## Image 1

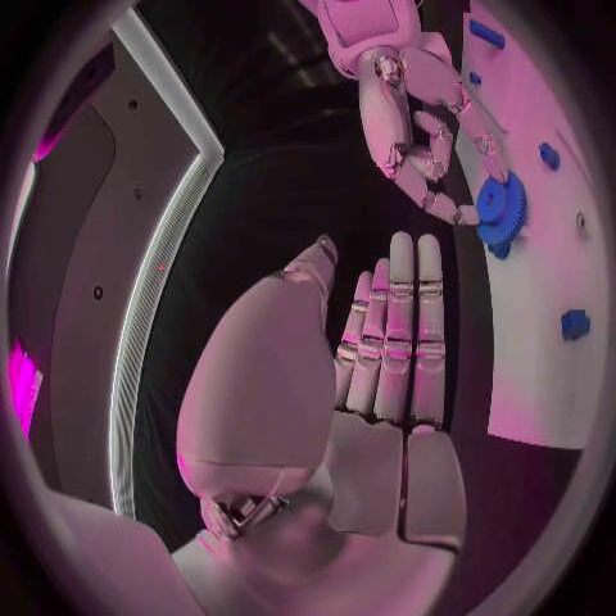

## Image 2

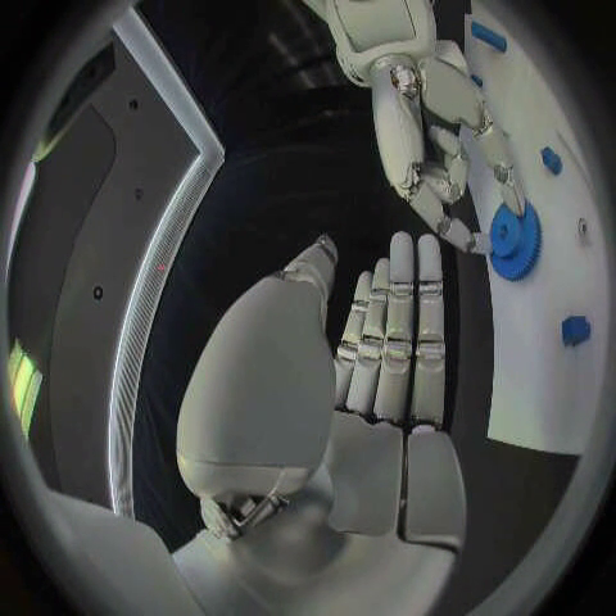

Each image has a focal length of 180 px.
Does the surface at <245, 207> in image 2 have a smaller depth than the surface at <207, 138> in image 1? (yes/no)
Yes.

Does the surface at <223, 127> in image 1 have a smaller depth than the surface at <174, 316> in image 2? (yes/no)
No.

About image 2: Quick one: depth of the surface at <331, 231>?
Approximately 65.1 cm.

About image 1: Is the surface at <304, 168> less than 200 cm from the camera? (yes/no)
Yes.

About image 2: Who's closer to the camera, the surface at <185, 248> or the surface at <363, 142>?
The surface at <363, 142>.

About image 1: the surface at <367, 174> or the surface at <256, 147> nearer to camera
The surface at <367, 174>.

